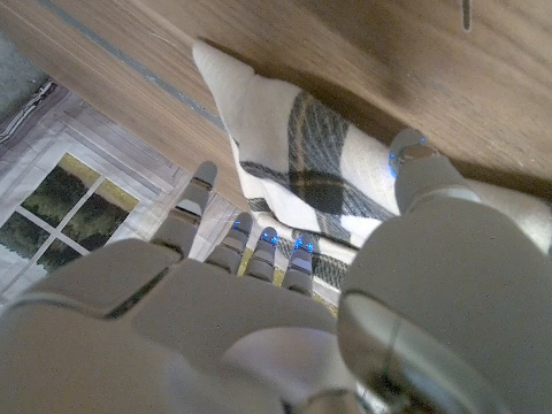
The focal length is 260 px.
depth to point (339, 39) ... 13.9 cm.
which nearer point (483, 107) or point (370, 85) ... Point (483, 107).
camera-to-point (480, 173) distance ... 15.0 cm.
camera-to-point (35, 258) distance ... 46.1 cm.
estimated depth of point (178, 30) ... 20.9 cm.
